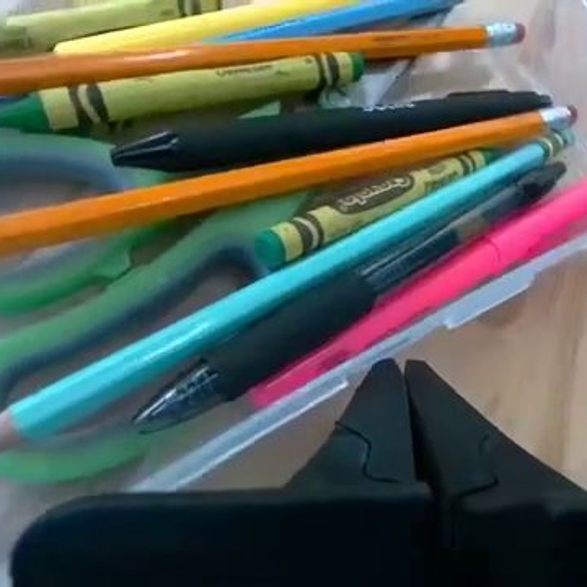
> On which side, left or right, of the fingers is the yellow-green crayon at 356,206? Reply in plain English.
Relative to the end effector, the yellow-green crayon at 356,206 falls on the left.
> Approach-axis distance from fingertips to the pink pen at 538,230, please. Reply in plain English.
For the fingertips to be even with the pink pen at 538,230, the arm must advance 5.6 cm.
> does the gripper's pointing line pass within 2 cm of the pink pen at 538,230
No
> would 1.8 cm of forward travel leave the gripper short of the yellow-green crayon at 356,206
Yes
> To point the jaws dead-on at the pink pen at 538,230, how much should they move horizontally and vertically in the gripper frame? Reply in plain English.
The sideways and vertical offset from the gripper's axis to the pink pen at 538,230 is 4.1 cm to the right and 2.1 cm up.
